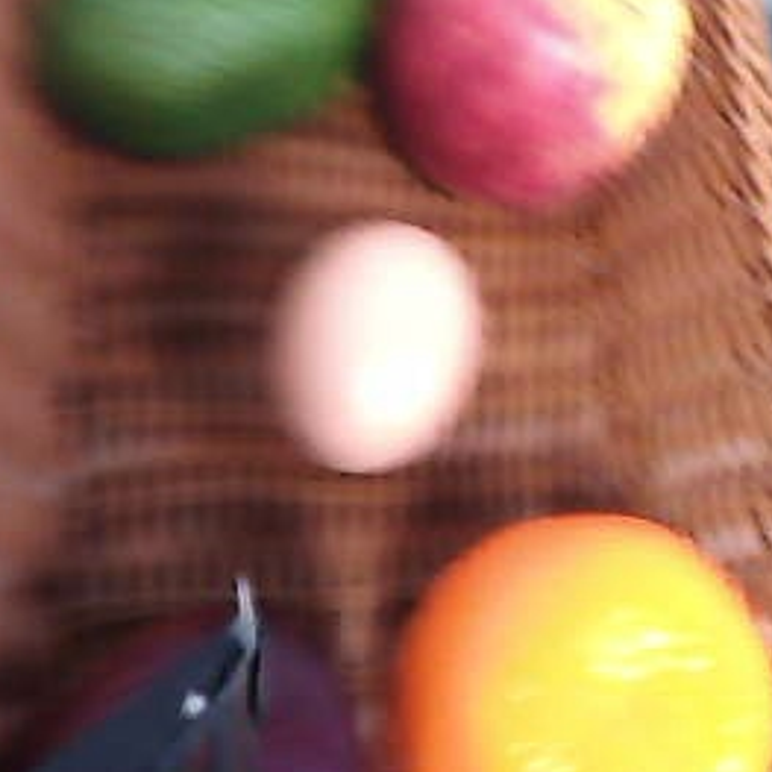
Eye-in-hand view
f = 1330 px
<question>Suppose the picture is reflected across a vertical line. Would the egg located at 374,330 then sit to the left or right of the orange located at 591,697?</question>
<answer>right</answer>
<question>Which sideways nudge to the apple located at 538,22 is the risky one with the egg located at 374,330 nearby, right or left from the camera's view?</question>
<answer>left</answer>
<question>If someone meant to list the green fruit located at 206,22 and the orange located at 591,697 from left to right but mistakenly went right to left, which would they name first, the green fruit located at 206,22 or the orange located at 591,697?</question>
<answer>the orange</answer>
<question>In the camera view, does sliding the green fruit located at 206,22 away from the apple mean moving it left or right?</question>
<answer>left</answer>
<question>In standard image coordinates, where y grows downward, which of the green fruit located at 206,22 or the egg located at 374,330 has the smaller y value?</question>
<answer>the green fruit</answer>
